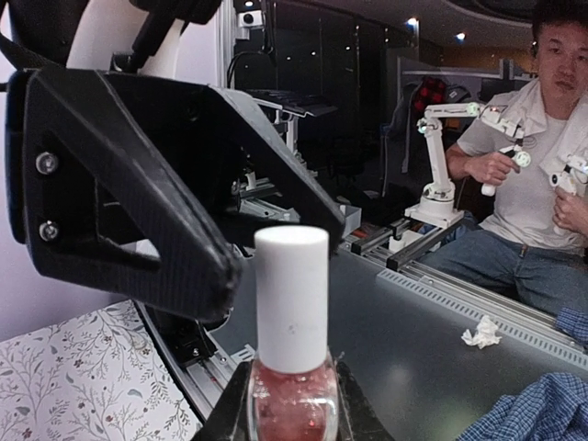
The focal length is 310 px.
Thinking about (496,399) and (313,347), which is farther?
(496,399)

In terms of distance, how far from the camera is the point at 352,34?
150.65 inches

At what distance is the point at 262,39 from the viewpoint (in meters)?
0.636

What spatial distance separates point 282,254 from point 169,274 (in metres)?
0.024

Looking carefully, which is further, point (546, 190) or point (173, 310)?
point (546, 190)

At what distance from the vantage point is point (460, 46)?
4001mm

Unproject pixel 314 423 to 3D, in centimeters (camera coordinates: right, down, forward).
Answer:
(0.5, 4.8, 6.1)

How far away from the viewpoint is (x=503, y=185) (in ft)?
2.584

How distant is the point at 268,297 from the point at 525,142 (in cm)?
90.9

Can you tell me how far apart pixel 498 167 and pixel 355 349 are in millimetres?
537

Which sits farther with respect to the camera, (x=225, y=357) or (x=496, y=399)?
(x=225, y=357)

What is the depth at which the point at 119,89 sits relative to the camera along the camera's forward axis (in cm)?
8.8

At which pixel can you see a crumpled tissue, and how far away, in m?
[480, 333], 0.434 m

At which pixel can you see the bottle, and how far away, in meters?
[292, 404], 0.059 meters

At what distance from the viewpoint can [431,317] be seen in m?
0.523

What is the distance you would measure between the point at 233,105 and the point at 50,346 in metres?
0.606

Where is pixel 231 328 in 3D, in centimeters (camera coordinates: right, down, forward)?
(-10.4, 19.8, 52.3)

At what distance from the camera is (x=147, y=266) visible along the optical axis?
0.221 feet

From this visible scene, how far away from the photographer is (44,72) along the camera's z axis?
61 mm
